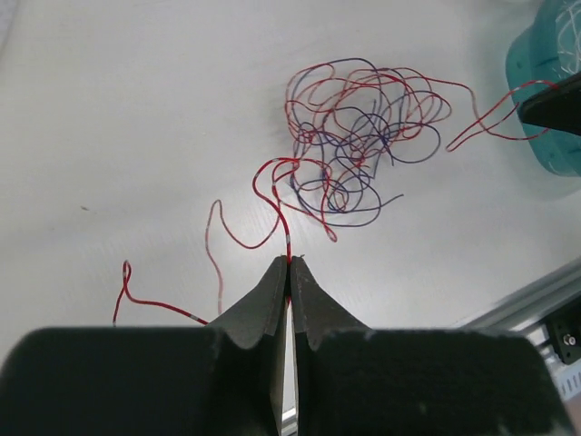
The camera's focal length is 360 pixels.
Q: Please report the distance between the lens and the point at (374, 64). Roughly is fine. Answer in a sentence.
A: Measured from the camera, the point at (374, 64) is 16 in away.
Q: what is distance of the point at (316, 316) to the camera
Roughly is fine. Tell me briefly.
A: The depth of the point at (316, 316) is 3 in.
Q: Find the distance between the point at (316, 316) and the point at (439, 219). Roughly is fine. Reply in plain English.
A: Straight-line distance, the point at (316, 316) to the point at (439, 219): 15 in.
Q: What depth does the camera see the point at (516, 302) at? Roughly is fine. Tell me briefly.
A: The depth of the point at (516, 302) is 18 in.
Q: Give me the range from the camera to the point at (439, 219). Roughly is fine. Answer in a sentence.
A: The photo places the point at (439, 219) at a depth of 17 in.
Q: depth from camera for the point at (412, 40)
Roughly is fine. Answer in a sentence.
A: The distance from the camera to the point at (412, 40) is 16 in.
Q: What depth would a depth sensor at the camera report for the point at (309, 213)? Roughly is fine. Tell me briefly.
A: The point at (309, 213) is at a depth of 15 in.
